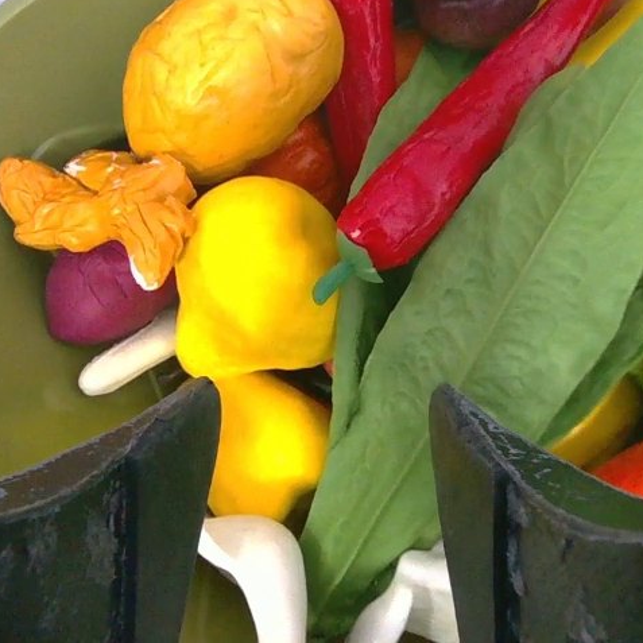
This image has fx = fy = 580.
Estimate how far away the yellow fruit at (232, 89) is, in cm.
20.3
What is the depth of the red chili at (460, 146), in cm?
20.1
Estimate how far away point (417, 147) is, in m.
0.193
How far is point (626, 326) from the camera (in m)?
0.189
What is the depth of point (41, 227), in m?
0.206
